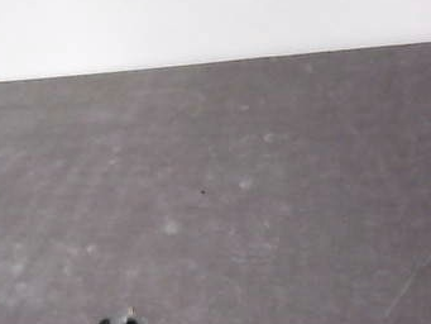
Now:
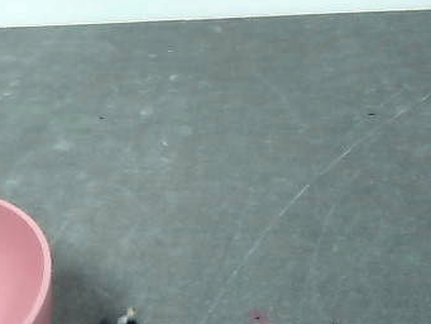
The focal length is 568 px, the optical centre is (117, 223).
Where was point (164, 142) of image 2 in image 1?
[266, 223]
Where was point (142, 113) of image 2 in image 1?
[241, 185]
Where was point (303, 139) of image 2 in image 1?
[404, 220]
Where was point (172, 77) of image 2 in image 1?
[267, 137]
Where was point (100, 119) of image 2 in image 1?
[202, 194]
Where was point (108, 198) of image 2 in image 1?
[220, 293]
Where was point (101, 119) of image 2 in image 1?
[204, 194]
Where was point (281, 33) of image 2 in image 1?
[374, 72]
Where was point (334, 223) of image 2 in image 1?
out of view
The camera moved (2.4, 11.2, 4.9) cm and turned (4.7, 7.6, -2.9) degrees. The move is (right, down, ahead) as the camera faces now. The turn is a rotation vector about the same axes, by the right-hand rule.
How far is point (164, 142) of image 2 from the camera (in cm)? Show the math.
In image 1: (266, 223)
Lens distortion: small
With the camera's turn undone = (266, 223) rotated by (-4.7, -7.6, 2.9) degrees = (187, 275)
Disparity in y = 275 − 142 = 133 px
Pixels from centre = 275 − 223 = 52 px
Depth = (focal length × move down − pixels from centre × move ahead) ÷ disparity = (568 × 11.2 − 52 × 4.9) ÷ 133 = (6361.6 − 254.8) ÷ 133 = 6106.8 ÷ 133 = 45.9 cm
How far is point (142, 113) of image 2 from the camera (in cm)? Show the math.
In image 1: (241, 185)
Lens distortion: small
With the camera's turn undone = (241, 185) rotated by (-4.7, -7.6, 2.9) degrees = (164, 236)
Disparity in y = 236 − 113 = 123 px
Pixels from centre = 236 − 223 = 13 px
Depth = (focal length × move down − pixels from centre × move ahead) ÷ disparity = (568 × 11.2 − 13 × 4.9) ÷ 123 = (6361.6 − 63.7) ÷ 123 = 6297.9 ÷ 123 = 51.2 cm
